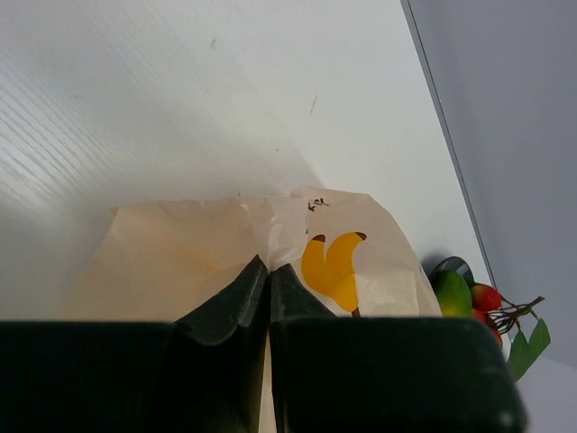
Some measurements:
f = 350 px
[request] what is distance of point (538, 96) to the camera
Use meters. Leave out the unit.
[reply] 0.421
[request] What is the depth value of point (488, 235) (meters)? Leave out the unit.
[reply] 0.662
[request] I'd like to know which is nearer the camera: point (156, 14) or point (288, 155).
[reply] point (156, 14)
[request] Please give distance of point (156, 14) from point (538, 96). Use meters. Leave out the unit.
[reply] 0.437
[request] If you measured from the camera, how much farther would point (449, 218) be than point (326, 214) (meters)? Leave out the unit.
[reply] 0.361
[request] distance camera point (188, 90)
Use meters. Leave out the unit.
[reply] 0.246
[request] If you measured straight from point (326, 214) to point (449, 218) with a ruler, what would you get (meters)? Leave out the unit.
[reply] 0.430
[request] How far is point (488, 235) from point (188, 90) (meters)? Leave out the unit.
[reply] 0.626
